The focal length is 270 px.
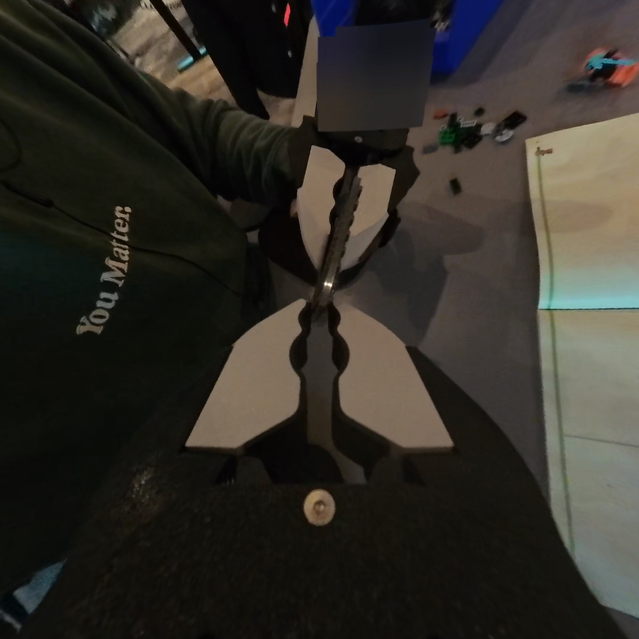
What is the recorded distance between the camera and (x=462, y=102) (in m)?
0.331

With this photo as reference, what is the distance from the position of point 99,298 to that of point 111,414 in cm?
9.6

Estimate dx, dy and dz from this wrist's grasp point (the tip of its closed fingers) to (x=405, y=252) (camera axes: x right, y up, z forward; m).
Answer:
(0.098, 0.068, 0.162)

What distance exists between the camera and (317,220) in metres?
0.168

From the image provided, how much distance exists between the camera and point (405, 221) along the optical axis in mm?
318

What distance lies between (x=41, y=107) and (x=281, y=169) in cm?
20.6

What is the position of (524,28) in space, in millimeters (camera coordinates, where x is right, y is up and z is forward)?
(246, 350, 322)

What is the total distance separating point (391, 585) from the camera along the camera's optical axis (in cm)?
4.1

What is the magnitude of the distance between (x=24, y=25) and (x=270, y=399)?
1.179 feet

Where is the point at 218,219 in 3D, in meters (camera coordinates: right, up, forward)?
(-0.124, 0.123, 0.329)

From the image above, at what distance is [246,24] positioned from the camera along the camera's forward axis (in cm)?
91.5

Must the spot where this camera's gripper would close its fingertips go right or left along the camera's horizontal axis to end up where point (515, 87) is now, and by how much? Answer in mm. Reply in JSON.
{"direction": "right", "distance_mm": 223}

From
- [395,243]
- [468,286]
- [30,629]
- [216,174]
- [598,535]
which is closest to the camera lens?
[30,629]

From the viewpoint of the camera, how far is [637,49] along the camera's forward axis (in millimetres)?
260

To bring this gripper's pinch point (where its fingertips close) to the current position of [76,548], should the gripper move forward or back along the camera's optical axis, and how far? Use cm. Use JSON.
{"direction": "back", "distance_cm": 9.6}

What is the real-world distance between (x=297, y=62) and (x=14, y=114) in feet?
3.928

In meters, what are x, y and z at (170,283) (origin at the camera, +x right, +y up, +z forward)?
(-0.143, 0.034, 0.257)

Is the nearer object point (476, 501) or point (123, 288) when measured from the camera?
point (476, 501)

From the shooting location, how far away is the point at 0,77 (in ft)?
0.645

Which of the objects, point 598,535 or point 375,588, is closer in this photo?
point 375,588

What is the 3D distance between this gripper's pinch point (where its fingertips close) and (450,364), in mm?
172

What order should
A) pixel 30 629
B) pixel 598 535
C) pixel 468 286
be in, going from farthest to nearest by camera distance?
pixel 468 286, pixel 598 535, pixel 30 629

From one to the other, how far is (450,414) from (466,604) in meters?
0.038

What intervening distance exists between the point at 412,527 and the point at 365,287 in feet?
0.924

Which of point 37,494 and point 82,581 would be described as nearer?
point 82,581

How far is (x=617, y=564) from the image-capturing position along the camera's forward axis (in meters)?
0.173

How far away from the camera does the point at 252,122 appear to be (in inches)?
13.06
